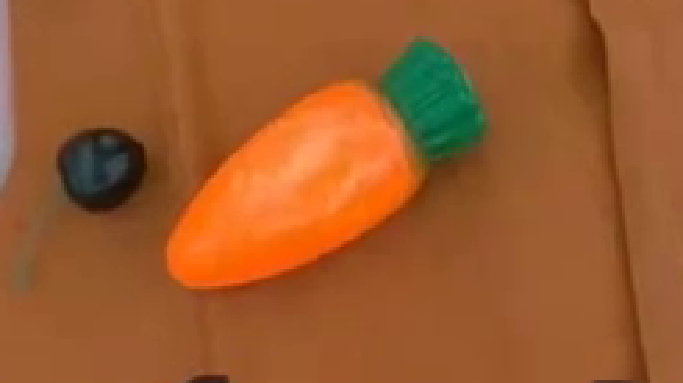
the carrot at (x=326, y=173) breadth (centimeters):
3.7
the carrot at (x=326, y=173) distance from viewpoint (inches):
9.1
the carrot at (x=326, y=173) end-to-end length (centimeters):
9.2
